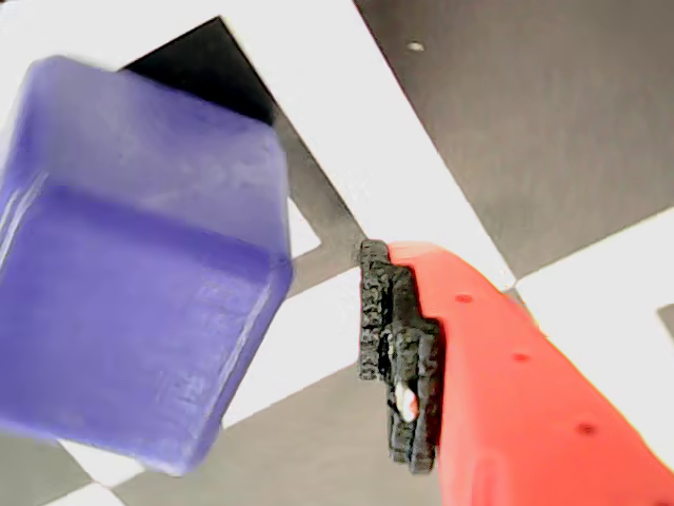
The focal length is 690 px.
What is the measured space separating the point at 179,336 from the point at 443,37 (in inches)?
2.44

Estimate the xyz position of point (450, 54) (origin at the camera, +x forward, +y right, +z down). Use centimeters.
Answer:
(10.8, 1.4, -3.1)

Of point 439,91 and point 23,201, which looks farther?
point 439,91

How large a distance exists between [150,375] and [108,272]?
14 mm

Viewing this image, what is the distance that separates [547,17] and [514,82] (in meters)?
0.01

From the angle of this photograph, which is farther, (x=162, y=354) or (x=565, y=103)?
(x=565, y=103)

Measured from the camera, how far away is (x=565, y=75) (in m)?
0.11

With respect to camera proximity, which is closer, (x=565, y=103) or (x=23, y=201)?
(x=23, y=201)

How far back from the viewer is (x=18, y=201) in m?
0.07

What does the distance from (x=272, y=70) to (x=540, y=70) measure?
1.70 inches

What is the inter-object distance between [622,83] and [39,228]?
9.2cm

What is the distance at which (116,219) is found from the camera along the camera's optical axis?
70 mm

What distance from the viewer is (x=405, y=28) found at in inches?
4.13

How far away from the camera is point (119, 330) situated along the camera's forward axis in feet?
0.24

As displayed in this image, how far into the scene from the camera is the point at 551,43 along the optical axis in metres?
0.11

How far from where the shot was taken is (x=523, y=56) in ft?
0.36

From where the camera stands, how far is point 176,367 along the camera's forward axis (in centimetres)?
7.8

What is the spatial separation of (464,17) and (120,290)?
66 mm

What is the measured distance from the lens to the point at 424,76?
109 millimetres

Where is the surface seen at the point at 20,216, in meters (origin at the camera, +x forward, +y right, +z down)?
(0.067, -0.034, -0.003)

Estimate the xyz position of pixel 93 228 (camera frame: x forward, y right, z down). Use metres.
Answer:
(0.069, -0.027, -0.002)
